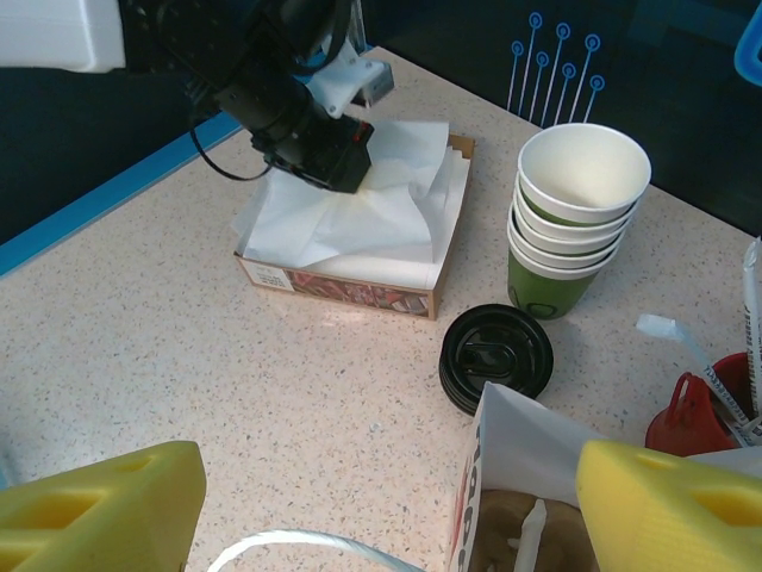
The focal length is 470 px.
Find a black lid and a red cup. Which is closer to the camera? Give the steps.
Black lid: at (495, 344), depth ~ 40.3 cm
Red cup: at (686, 429), depth ~ 31.2 cm
Depths: 31.2 < 40.3
Closer to the camera: red cup
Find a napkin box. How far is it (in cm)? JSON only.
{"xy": [294, 280], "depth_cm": 47.1}
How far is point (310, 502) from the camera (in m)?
0.392
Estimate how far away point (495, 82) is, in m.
0.622
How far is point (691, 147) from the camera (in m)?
0.477
